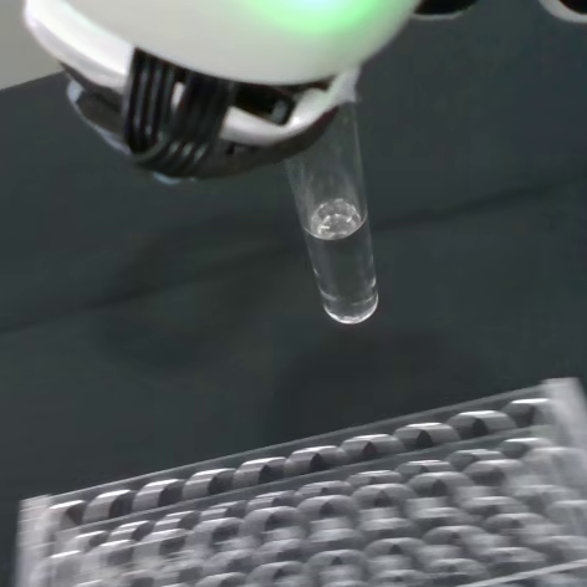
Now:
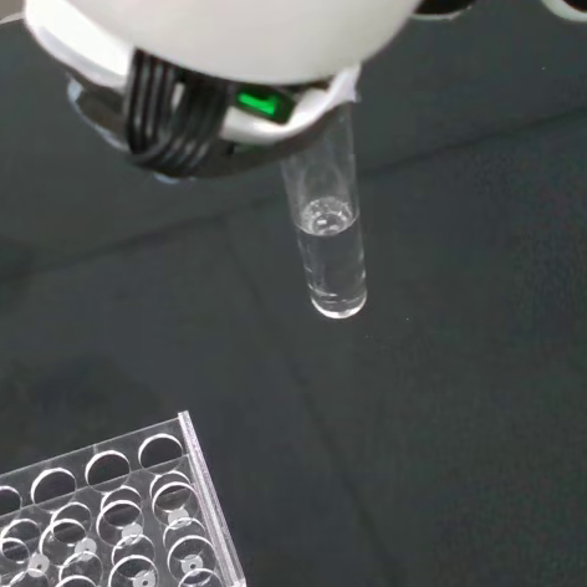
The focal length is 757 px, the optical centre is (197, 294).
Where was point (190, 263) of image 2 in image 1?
[516, 231]
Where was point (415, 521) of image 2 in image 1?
out of view
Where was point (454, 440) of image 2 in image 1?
out of view
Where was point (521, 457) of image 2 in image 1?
out of view
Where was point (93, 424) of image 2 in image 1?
[428, 387]
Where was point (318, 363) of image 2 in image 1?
out of view
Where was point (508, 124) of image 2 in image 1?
out of view
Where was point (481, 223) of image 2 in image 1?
out of view
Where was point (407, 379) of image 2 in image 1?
out of view
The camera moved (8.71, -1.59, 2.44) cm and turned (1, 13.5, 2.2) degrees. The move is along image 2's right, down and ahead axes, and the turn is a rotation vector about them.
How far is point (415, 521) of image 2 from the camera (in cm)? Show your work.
Match in image 1: out of view, so can't triangulate
Depth by eye ~ 37.4 cm
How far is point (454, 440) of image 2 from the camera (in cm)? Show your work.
Match in image 1: out of view, so can't triangulate
Depth by eye ~ 40.0 cm
